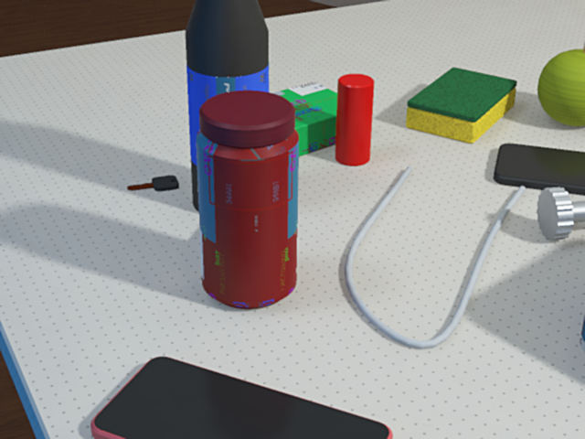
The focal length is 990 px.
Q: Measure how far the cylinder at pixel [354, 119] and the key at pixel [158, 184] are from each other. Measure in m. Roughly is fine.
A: Around 0.17 meters.
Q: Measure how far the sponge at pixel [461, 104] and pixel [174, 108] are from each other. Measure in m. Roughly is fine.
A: Around 0.27 meters.
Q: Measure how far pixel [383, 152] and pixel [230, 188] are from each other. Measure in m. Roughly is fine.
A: Around 0.29 meters.
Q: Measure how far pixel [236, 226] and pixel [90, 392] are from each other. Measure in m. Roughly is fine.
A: Around 0.13 meters.
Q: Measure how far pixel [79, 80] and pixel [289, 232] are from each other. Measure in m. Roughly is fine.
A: Around 0.45 meters.
